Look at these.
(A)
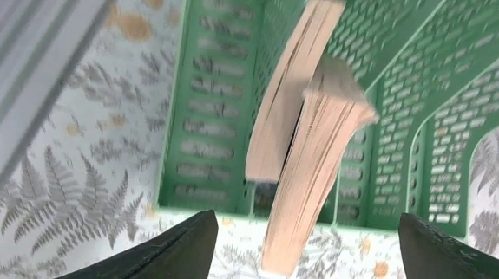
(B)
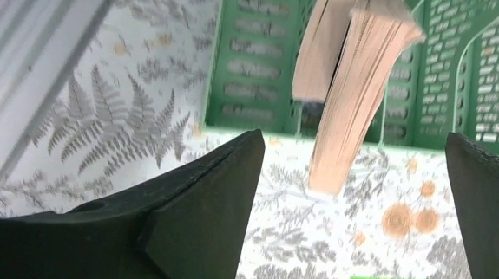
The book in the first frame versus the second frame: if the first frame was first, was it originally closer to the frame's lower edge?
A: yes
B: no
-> A
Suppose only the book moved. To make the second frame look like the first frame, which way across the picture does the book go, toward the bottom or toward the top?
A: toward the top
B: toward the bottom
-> B
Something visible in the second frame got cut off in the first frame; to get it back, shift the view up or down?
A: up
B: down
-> B
